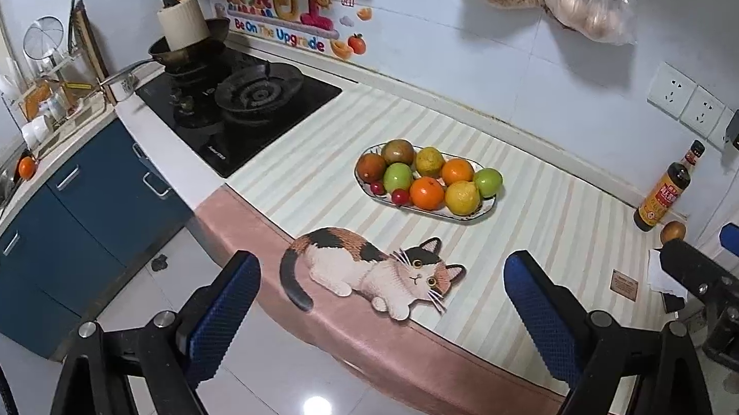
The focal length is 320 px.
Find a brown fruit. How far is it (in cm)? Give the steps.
Pixel: (399, 149)
Edge pixels: (382, 150), (414, 153)
Span in the image = sqrt((414 - 382)^2 + (153 - 150)^2) = 32 px
Physical span: about 6.3 cm
Distance = focal length * physical span / span in the image = 320 * 6.3 / 32 = 63.0 cm
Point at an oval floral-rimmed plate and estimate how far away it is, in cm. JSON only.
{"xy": [487, 204], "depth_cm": 56.2}
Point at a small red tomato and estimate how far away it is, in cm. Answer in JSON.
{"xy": [399, 197], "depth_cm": 53.8}
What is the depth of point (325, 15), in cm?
81.0
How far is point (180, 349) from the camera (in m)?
0.060
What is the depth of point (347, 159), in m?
0.668
